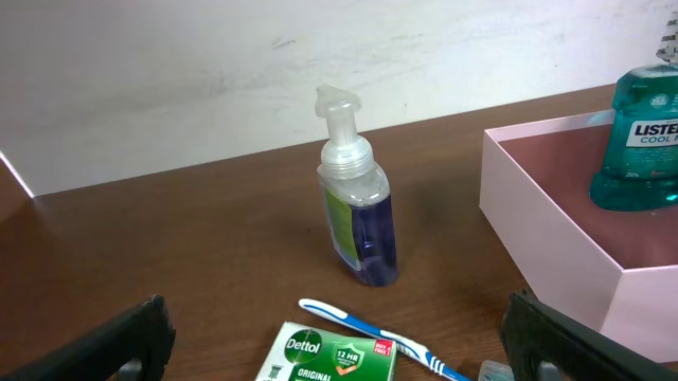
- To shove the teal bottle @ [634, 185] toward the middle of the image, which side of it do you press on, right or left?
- Right
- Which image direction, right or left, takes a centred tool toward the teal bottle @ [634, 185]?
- Right
